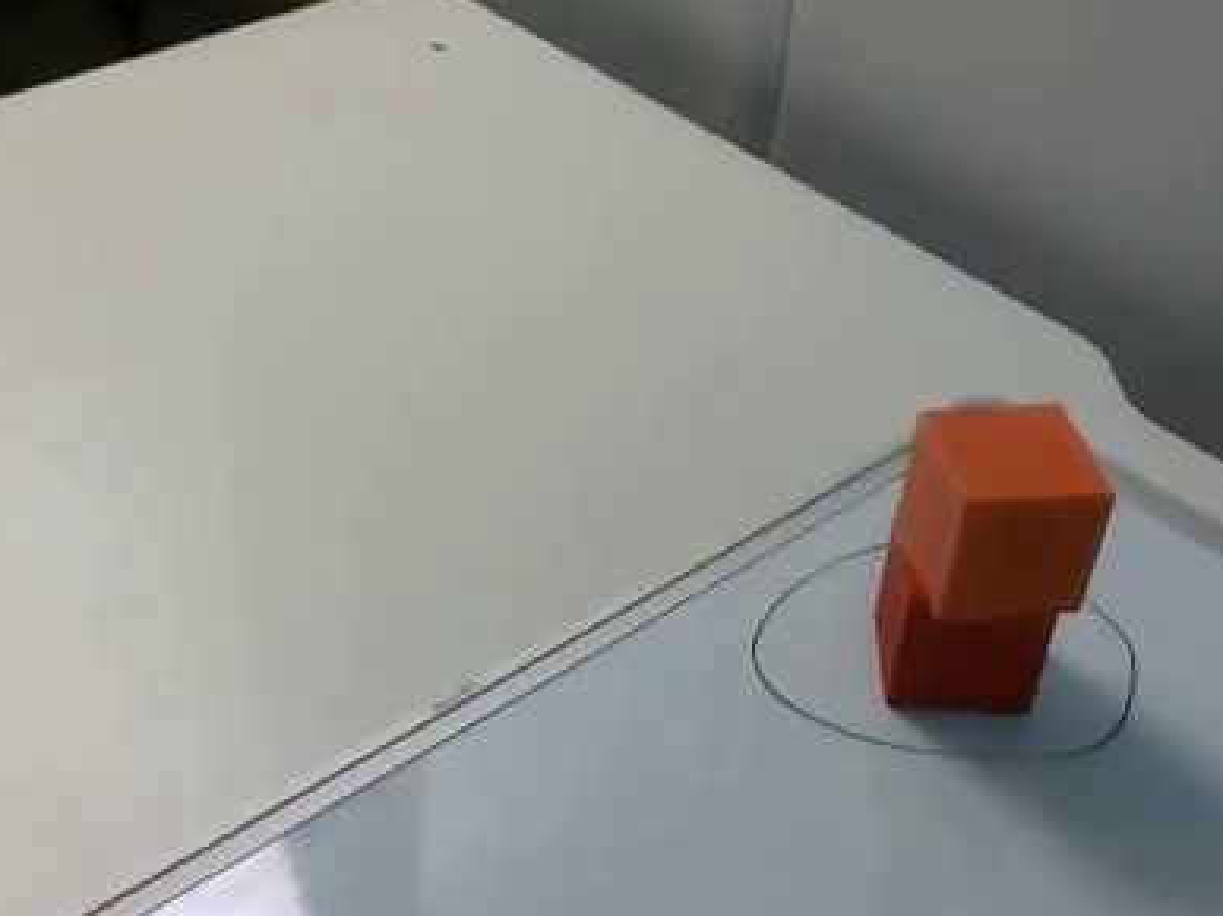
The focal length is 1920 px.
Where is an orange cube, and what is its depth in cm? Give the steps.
Pixel: (1006, 506)
Endpoints: (899, 513), (1110, 513)
Span in pixels = 1110 - 899 = 211 px
Actual span ~ 7.0 cm
Depth = focal length * actual span / span in pixels = 1920 * 7.0 / 211 = 63.7 cm
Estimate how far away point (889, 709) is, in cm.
67.2
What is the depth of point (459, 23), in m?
1.09
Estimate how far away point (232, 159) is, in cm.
95.2
